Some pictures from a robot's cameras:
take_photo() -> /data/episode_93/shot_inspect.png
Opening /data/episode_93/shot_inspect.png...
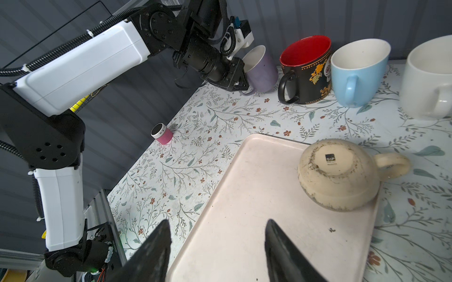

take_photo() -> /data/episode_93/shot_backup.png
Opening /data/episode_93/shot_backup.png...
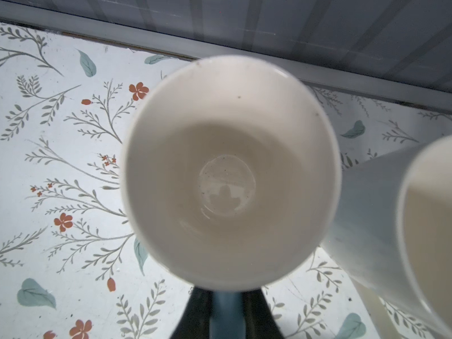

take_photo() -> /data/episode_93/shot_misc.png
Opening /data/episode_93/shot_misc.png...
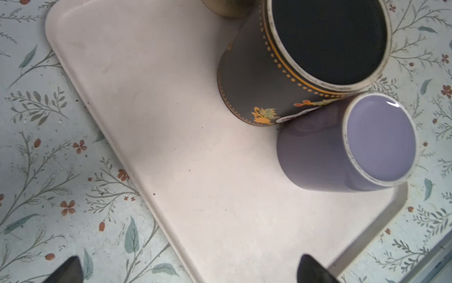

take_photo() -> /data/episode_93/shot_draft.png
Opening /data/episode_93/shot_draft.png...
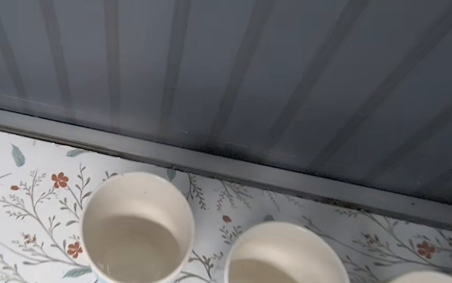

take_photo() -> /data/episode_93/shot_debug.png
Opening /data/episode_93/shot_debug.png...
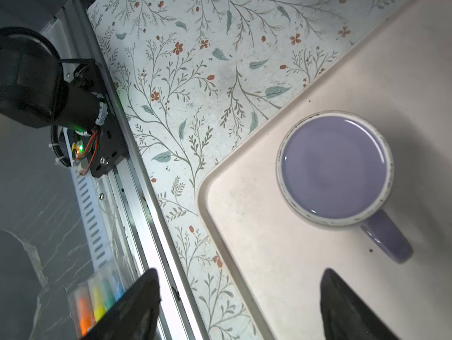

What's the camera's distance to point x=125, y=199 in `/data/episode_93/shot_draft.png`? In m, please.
0.258 m

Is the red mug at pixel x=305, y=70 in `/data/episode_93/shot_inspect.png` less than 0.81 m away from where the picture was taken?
yes

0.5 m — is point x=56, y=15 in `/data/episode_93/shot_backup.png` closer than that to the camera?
yes

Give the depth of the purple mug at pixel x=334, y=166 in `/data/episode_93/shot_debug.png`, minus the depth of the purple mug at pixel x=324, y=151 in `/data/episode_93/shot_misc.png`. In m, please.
-0.081 m

